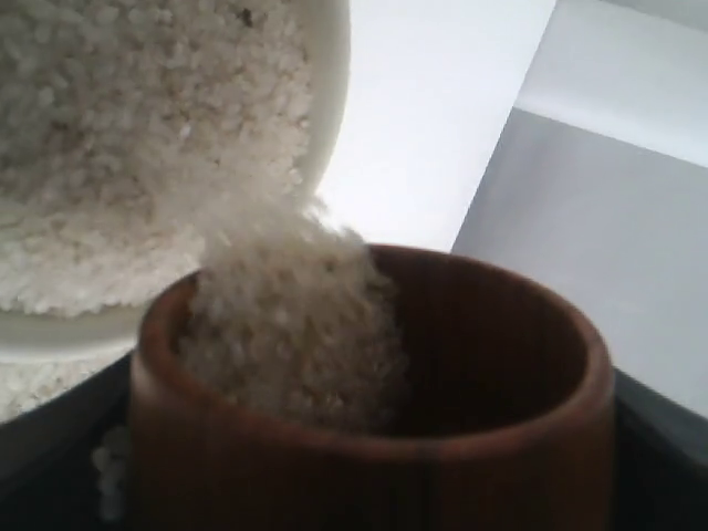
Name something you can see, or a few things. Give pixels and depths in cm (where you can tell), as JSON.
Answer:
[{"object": "white bowl", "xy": [332, 100], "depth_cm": 16.2}, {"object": "wooden cup", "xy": [443, 443]}]

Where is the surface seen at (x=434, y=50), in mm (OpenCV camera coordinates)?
(41, -98, 280)

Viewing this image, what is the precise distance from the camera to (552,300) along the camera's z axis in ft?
0.341

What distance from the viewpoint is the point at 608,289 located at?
0.403 metres

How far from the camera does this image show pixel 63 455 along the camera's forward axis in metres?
0.071

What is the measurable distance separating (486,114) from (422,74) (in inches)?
3.66

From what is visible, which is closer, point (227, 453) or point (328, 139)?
point (227, 453)

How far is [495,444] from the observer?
0.062 m

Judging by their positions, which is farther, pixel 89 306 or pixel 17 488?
pixel 89 306

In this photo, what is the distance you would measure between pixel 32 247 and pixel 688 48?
37.1cm

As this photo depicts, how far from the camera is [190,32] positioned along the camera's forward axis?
124 mm

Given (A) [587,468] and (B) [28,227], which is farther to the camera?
(B) [28,227]

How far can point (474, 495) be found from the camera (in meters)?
0.060

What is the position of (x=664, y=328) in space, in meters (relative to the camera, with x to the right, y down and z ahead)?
(0.216, 0.059, 0.383)

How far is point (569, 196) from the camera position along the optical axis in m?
0.422

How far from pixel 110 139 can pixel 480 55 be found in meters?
0.254

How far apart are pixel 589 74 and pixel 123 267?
33.5 centimetres

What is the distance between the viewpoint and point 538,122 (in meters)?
0.431
